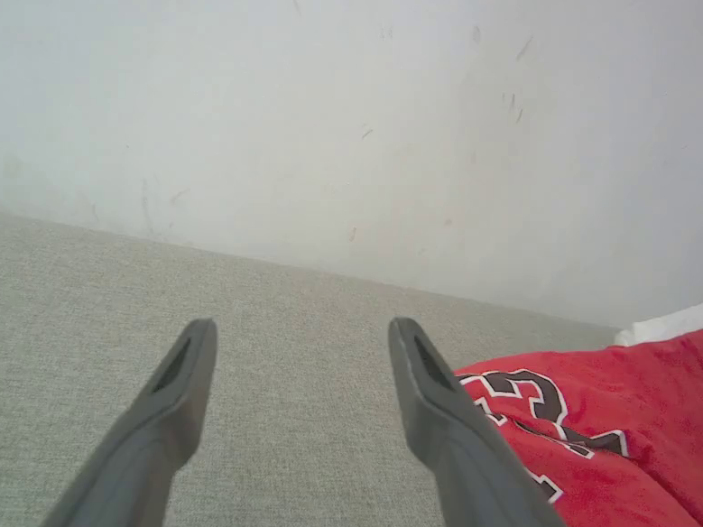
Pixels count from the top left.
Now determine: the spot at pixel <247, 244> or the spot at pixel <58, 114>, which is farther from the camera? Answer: That's the spot at pixel <247, 244>.
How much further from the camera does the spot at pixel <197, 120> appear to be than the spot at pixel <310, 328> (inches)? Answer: 6.0 inches.
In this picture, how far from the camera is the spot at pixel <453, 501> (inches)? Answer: Close to 2.8 inches.
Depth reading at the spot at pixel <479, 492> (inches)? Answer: Roughly 2.6 inches.
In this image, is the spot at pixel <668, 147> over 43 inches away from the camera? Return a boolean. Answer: false
